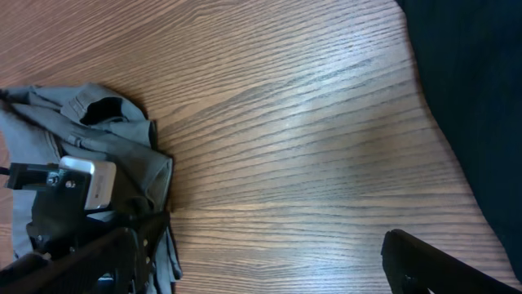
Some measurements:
(1) gripper pushed 9.9 cm where it points... still short of the grey fabric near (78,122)?
Solution: yes
(2) How far do I need to slide sideways to line up with the grey fabric?
Solution: left by 21.4 cm
